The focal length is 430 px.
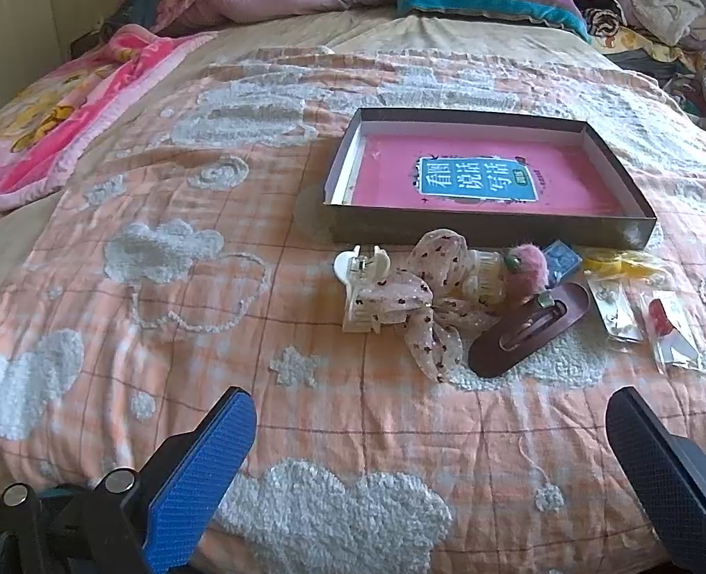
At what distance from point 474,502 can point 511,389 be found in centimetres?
8.2

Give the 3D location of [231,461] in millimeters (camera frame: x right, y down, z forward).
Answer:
(-32, 44, 100)

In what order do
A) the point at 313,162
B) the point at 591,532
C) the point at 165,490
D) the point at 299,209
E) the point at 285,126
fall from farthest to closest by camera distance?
the point at 285,126, the point at 313,162, the point at 299,209, the point at 591,532, the point at 165,490

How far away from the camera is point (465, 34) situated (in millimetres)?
947

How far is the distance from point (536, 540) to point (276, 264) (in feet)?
0.95

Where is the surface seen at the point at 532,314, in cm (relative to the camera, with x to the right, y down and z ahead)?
(12.7, 2.0, 28.6)

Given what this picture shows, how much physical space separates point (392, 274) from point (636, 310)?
210 millimetres

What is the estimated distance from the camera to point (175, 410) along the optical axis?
278 mm

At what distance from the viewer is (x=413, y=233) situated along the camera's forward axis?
0.36 meters

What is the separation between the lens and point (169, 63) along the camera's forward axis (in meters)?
0.90

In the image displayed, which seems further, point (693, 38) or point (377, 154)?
point (693, 38)

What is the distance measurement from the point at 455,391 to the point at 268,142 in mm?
397

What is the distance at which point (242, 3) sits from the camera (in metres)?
1.14

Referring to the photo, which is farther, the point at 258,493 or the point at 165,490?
the point at 258,493

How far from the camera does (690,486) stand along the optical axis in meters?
0.06

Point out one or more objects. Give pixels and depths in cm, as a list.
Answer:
- orange cloud-pattern quilt (358, 410): 27.0 cm

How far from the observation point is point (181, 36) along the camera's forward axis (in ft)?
3.89

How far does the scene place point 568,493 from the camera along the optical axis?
0.737 feet
